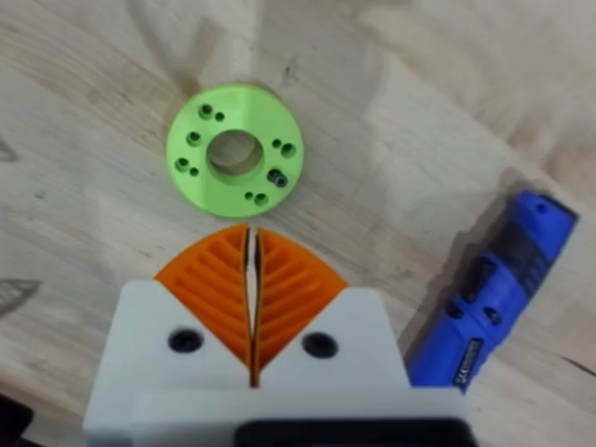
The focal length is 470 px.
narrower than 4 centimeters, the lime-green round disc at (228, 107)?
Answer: no
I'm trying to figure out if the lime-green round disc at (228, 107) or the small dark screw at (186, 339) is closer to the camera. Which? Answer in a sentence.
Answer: It looks like the small dark screw is nearer.
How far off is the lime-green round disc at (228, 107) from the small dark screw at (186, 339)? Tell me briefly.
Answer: roughly 20.1 centimeters
